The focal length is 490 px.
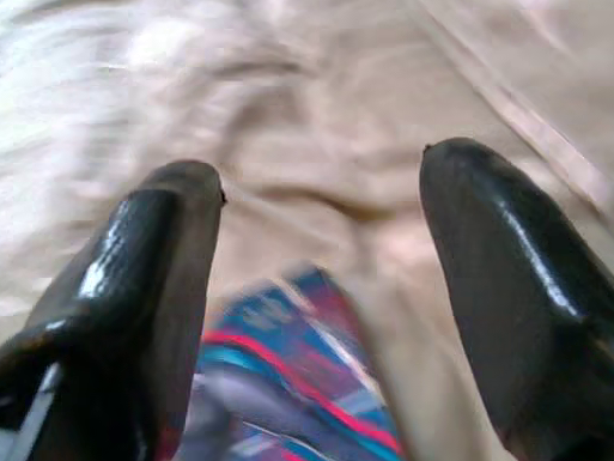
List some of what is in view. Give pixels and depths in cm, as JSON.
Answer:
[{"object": "comic book", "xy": [285, 413], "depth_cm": 22.0}]

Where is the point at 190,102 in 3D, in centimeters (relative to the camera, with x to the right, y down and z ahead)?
(-9.2, -10.1, 37.5)

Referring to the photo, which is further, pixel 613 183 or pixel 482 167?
pixel 613 183

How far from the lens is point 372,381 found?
22.0 cm

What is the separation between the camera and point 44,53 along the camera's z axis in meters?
0.472

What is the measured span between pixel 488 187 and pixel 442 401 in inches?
6.71

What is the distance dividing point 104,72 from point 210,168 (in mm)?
397

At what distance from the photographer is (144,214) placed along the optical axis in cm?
6.8

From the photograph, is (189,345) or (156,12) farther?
(156,12)

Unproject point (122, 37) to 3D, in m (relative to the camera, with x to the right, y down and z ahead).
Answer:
(-0.180, -0.188, 0.460)

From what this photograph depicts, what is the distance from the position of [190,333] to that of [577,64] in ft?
0.796

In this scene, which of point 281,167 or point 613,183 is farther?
point 281,167

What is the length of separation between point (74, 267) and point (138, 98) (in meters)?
0.371

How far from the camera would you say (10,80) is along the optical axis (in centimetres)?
45.8

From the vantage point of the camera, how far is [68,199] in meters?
0.343

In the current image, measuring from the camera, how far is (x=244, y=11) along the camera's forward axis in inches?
17.37

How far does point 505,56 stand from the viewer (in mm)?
280

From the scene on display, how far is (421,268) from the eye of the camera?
0.845 feet
